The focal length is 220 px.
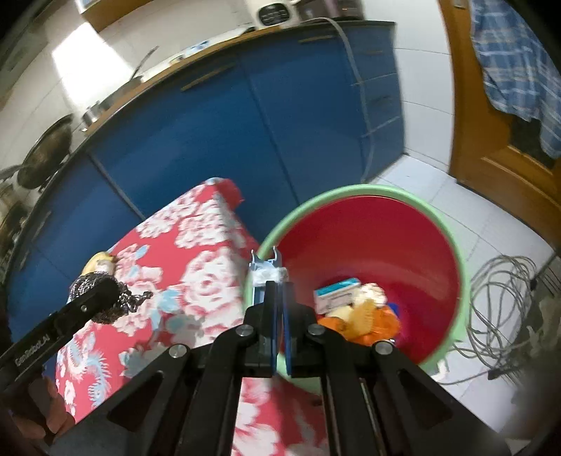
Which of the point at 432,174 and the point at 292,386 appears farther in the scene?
the point at 432,174

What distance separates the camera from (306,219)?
286mm

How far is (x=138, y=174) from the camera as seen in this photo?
479 mm

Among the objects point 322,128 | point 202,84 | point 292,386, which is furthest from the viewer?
point 322,128

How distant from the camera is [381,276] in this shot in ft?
1.181

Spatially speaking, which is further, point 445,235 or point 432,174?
point 432,174

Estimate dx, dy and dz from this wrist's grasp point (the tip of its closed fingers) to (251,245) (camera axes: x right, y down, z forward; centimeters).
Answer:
(-4.7, -1.4, 23.2)

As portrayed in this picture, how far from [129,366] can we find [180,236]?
0.712 ft

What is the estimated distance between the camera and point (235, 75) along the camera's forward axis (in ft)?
1.527

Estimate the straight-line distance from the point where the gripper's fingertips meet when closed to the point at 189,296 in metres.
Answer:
0.153

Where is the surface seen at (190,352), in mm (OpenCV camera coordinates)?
(-33, 45, 67)

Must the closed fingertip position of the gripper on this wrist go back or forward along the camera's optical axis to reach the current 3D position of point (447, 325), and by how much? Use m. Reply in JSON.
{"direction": "forward", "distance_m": 0.026}

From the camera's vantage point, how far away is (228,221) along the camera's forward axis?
13.20 inches

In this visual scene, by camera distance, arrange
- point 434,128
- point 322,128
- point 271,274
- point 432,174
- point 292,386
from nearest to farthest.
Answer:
point 271,274
point 292,386
point 322,128
point 434,128
point 432,174

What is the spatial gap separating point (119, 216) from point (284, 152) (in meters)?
0.558

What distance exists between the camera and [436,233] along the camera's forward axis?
20.9 cm

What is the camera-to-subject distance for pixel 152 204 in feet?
1.781

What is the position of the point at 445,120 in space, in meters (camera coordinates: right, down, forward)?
(0.793, -0.536, 0.692)

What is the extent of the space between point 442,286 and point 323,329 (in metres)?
0.226

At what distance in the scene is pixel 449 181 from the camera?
2.739 feet

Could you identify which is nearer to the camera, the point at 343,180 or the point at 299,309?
the point at 299,309

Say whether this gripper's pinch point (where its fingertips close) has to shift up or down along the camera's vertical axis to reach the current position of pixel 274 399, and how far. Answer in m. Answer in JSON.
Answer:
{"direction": "down", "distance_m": 0.097}

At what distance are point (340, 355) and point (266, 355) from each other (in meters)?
0.027

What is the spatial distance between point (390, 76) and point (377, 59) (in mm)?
130

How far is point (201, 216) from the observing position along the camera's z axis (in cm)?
33.4

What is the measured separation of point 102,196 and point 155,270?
373mm

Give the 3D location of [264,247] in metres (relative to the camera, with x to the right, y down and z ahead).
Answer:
(-0.018, 0.018, 0.263)
